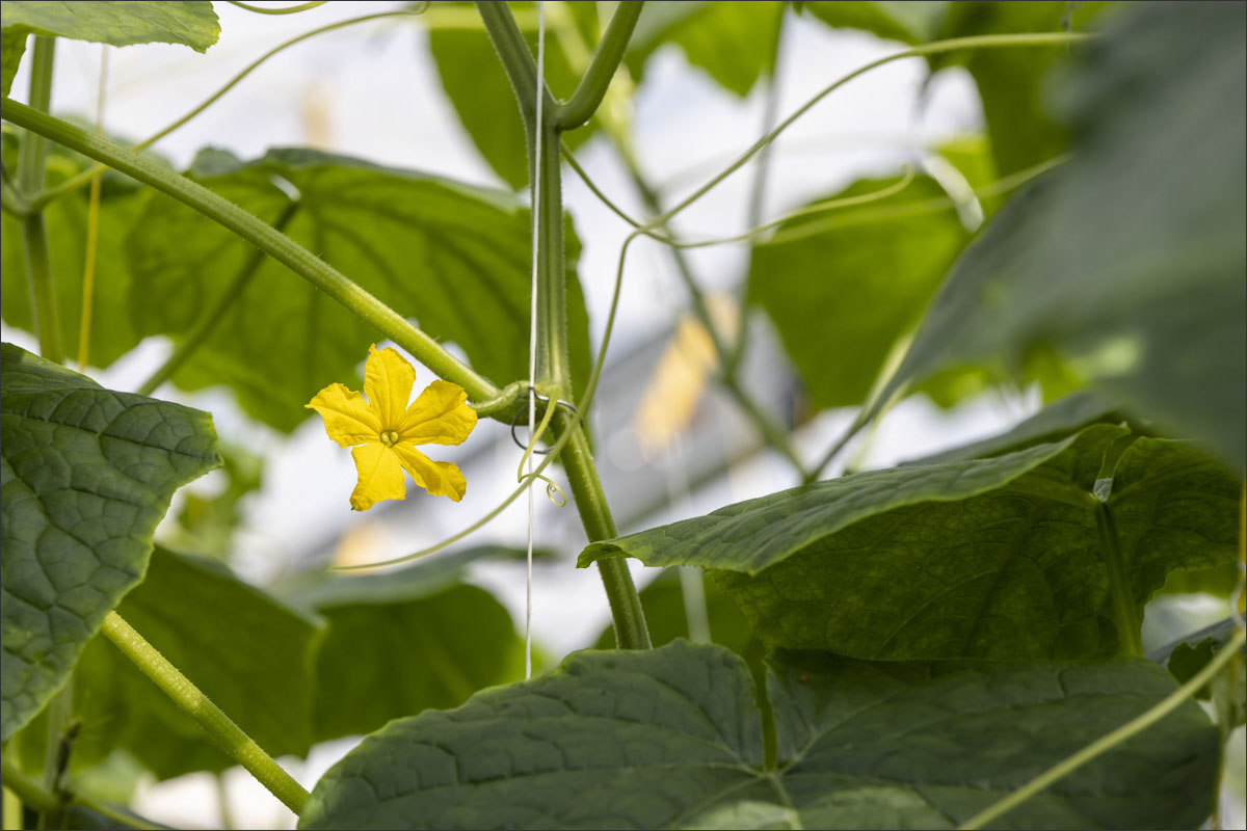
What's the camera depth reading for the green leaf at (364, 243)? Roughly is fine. 0.64 m
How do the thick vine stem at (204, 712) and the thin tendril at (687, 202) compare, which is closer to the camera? The thick vine stem
